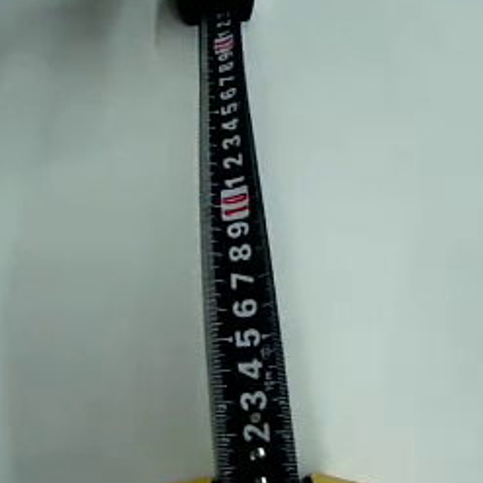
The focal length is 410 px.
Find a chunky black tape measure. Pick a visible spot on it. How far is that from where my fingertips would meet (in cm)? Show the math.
Where the fingertips would meet: at (277, 472), depth: about 12.5 cm
Chunky black tape measure: at (251, 417), depth: about 12.0 cm
Ahead = object depth - fingertip depth = 12.0 - 12.5 = -0.5 cm
Right of the fingertips: about -0.8 cm
Down from the fingertips: about -2.1 cm
Straight-line distance = sqrt(ahead^2 + right^2 + down^2) = sqrt((-0.5)^2 + (-0.8)^2 + (-2.1)^2) = 2.3 cm
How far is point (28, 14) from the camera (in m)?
0.23
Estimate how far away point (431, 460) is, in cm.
12.8
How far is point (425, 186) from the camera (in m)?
0.16
